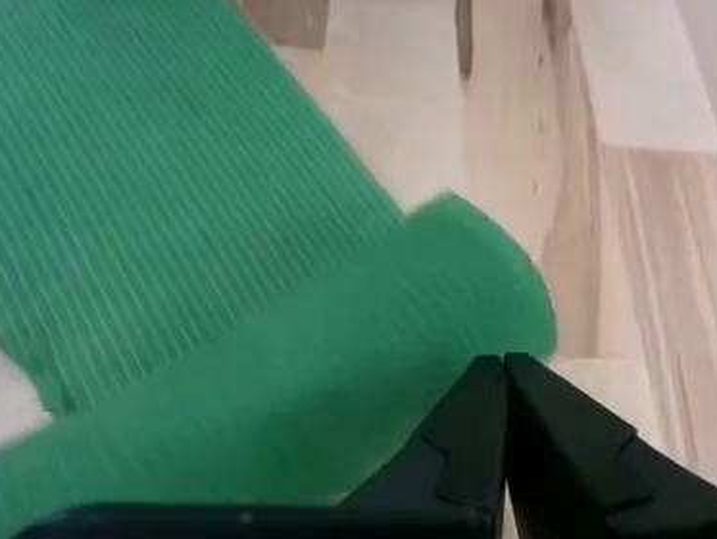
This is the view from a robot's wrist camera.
[request] Depth of the spot at pixel [431, 179] from the viewer, in centimetres? No need to be exact.
[reply] Around 18 centimeters
[request] Tell me the distance between the camera and the spot at pixel [158, 191]. Report lengths in centimetres. No need to be exact.
[reply] Around 17 centimeters
[request] What's the range from the camera to the spot at pixel [20, 51], in centimetres? No need to be exact.
[reply] Around 19 centimeters
[request] The spot at pixel [523, 235]: more than 11 centimeters from the lens or not? Write 1 for yes and 0 for no.
[reply] 1
[request] Guess how far the spot at pixel [247, 131] is from the lens. Report lengths in centimetres. No need to be exact.
[reply] Around 18 centimeters
[request] Need depth of the spot at pixel [143, 52] from the camera. Report lengths in centimetres. No need to be exact.
[reply] Around 20 centimeters
[request] Give me the depth of the spot at pixel [31, 99]. Report lengths in centimetres. No need to be exact.
[reply] Around 18 centimeters
